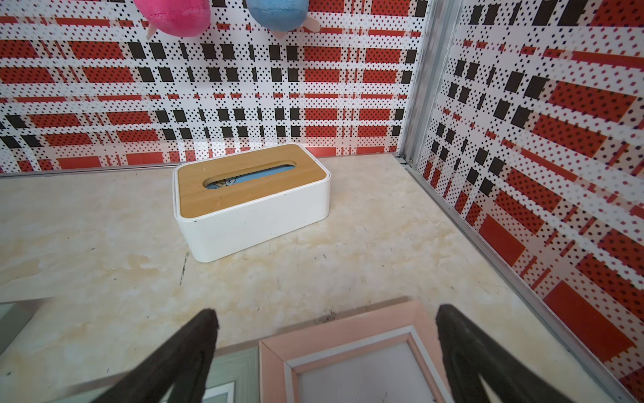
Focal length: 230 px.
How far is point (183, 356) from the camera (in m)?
0.073
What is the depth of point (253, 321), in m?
0.214
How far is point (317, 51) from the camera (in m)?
0.422
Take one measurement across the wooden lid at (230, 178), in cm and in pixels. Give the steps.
True size ≈ 17.6 cm
Opposite edges: (179, 194), (309, 156)
Size in pixels = √((309 - 179)² + (194 - 156)²) = 135 px
